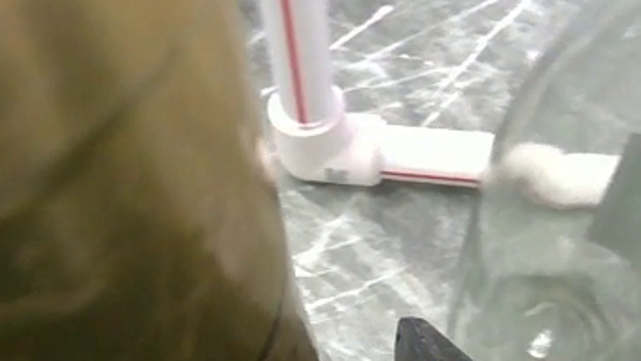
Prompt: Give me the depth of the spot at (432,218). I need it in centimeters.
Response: about 37.0 centimeters

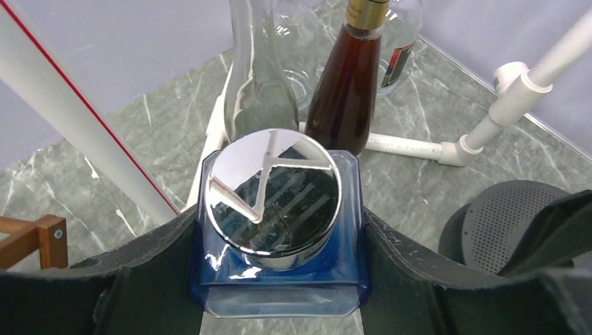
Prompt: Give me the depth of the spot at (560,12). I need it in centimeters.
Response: about 46.8 centimeters

